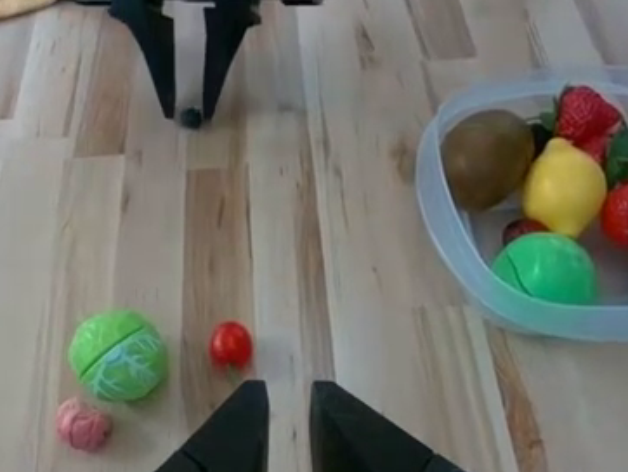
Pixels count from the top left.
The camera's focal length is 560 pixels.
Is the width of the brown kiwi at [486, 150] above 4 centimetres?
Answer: yes
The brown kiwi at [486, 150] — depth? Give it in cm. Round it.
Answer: 31 centimetres
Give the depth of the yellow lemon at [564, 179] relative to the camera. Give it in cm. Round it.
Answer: 31 centimetres
